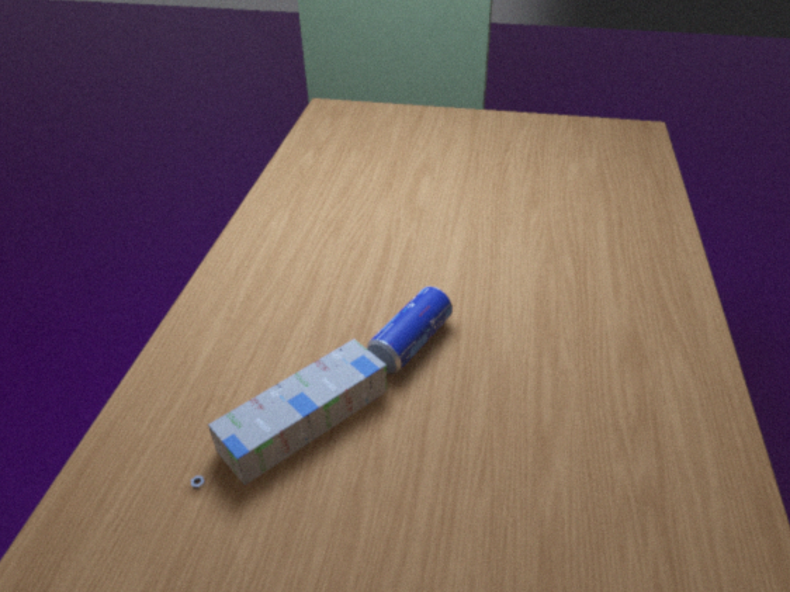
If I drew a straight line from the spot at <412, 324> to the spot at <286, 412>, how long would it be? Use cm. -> 19.9
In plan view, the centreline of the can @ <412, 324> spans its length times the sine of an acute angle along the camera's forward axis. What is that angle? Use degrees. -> 56
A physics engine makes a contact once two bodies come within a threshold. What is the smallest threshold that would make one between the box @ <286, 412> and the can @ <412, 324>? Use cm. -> 0.9
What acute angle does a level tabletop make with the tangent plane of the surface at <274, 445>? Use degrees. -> 89
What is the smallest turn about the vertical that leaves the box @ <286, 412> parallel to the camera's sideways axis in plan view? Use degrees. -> 41
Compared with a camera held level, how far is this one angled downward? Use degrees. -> 39
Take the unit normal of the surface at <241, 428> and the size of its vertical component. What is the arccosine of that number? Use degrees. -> 0
